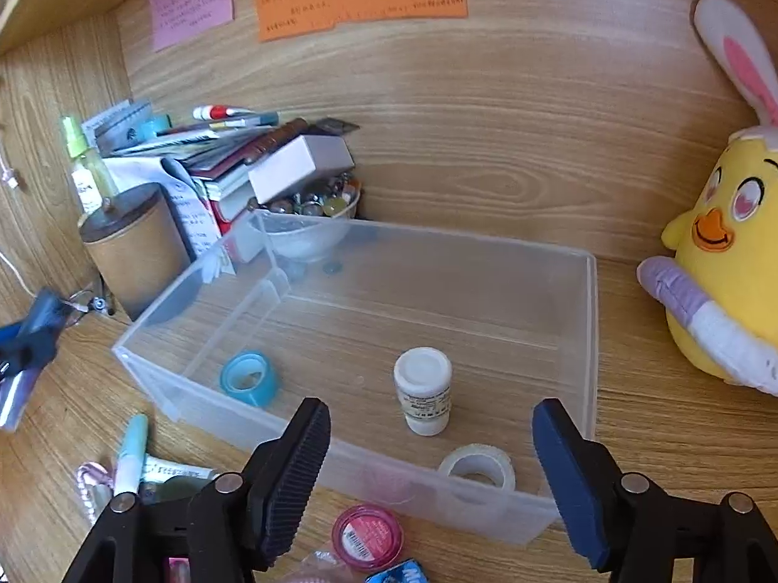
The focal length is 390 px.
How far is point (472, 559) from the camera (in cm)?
16.5
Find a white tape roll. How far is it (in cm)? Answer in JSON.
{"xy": [476, 459], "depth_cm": 18.2}
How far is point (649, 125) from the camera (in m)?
0.25
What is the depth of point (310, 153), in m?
0.29
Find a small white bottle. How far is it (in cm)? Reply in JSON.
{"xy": [424, 371], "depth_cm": 19.2}
